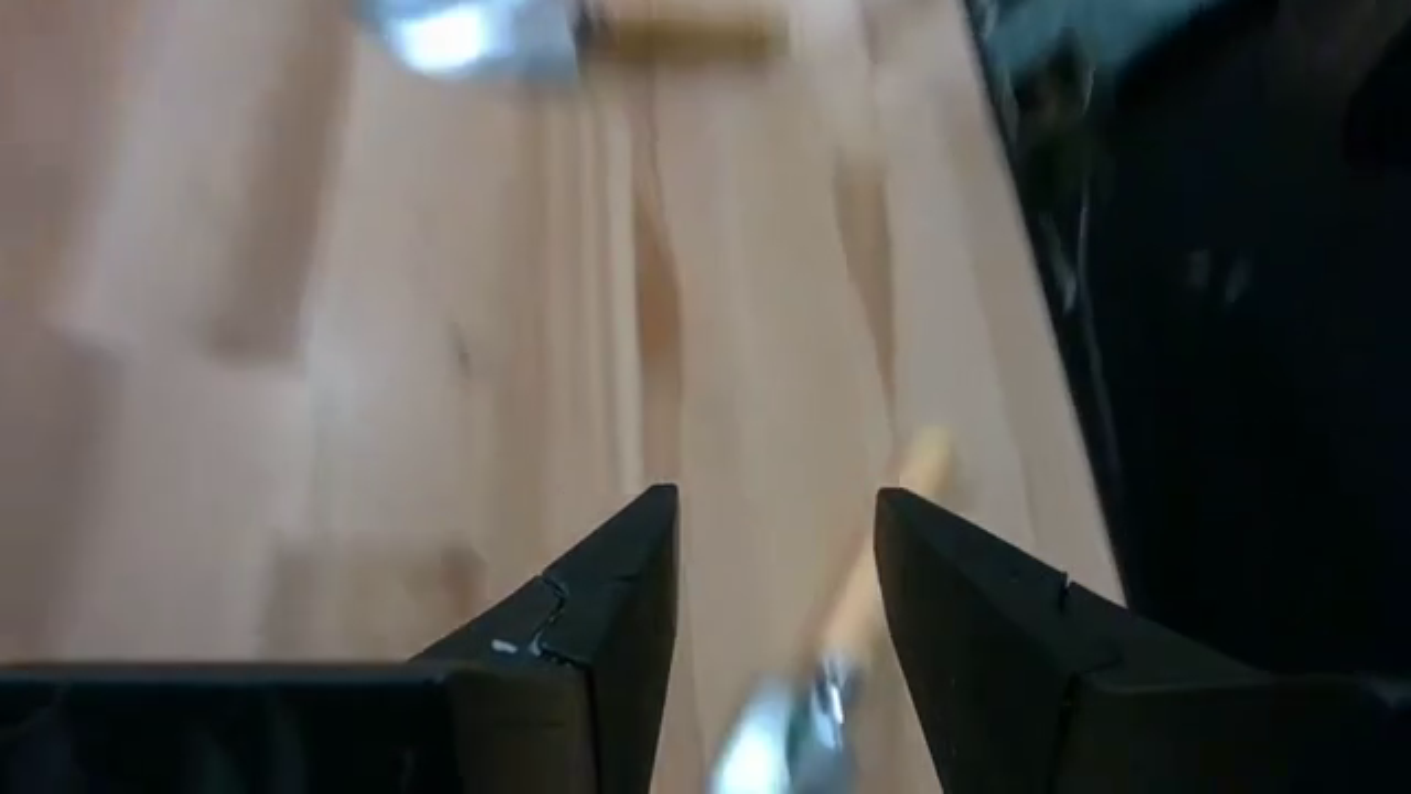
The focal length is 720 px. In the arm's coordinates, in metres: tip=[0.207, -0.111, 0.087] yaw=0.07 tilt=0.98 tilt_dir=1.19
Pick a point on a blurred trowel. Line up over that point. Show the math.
Blurred trowel: at (827, 676)
Going straight down, the gripper lands at: (558, 627)
Error right in the picture ~ 0.083 m
Error up in the picture ~ -0.006 m
Picture right, in the arm's axes = (cos(yaw), sin(yaw)) = (cos(0.07), sin(0.07)) = (0.998, 0.070)
Picture up, in the arm's axes = (-sin(yaw), cos(yaw)) = (-0.070, 0.998)
Move = error right * picture right + error up * picture up = 0.083 * (0.998, 0.070) + (-0.006) * (-0.070, 0.998) = (0.083, 0.000) m
Goal = tip + move = (0.207, -0.111) + (0.083, 0.000) = (0.290, -0.111) m
Length of the move = sqrt(0.083**2 + 0.000**2) = 0.083 m
Lined up before moving (within 0.02 m)? 0.083 >= 0.02, so no
